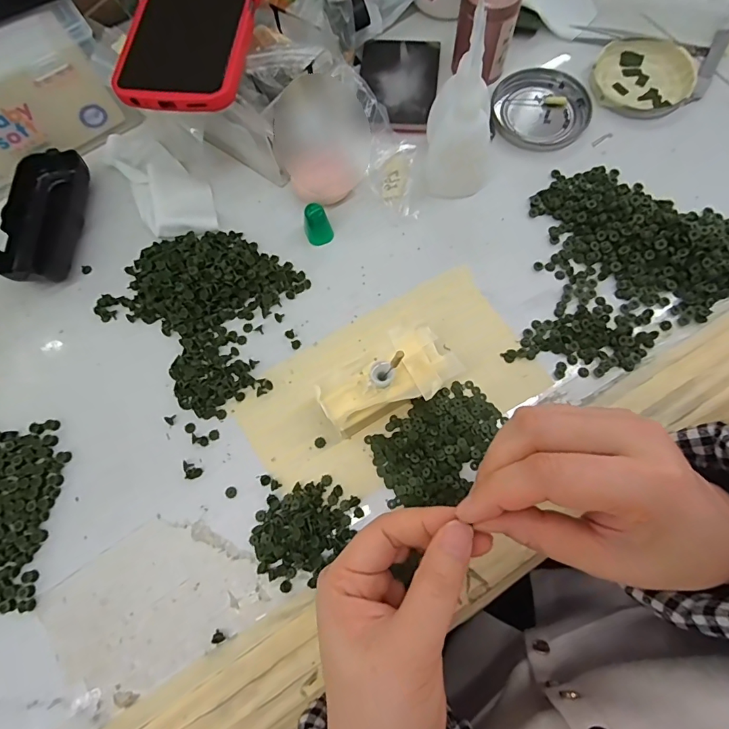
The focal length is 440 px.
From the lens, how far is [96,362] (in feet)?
1.042

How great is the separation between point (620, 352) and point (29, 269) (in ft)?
1.433

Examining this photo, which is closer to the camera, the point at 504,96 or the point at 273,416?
the point at 273,416

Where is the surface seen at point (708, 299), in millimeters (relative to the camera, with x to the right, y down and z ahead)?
(243, -46, 307)

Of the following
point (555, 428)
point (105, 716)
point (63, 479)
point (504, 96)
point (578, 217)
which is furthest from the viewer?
point (504, 96)

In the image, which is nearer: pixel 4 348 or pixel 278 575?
pixel 278 575

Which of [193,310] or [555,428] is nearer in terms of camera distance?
[555,428]

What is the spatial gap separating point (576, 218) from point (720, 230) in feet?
0.340

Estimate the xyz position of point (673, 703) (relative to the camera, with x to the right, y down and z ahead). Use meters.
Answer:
(0.146, 0.161, 0.207)

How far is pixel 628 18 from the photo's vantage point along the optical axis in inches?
15.39

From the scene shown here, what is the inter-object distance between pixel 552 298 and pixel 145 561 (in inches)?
12.91

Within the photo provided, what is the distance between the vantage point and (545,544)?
19.2 centimetres

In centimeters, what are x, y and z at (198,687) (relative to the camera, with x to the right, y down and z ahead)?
(-9.6, 18.6, 25.1)

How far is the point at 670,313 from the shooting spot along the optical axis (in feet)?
1.020

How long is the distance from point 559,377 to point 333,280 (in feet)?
0.576

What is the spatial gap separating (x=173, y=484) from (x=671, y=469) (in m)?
0.276

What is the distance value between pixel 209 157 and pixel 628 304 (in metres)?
0.351

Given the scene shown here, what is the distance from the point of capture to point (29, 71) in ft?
1.020

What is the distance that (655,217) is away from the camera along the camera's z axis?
313 millimetres

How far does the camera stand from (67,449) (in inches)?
11.82

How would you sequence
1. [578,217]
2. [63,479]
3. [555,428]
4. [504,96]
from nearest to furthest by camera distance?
1. [555,428]
2. [63,479]
3. [578,217]
4. [504,96]

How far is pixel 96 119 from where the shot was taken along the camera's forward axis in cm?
36.3

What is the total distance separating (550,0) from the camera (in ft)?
1.301
